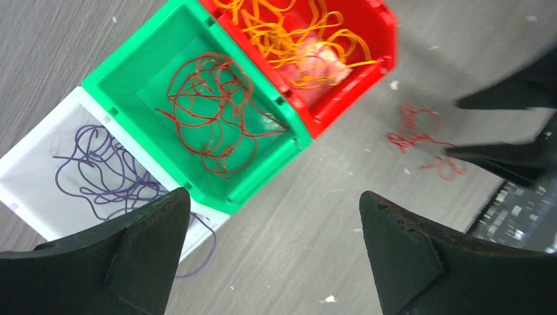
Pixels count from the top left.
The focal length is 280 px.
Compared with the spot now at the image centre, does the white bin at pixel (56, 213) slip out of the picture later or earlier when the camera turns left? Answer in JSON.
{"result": "later"}
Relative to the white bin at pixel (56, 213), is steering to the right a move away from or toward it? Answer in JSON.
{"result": "away from"}
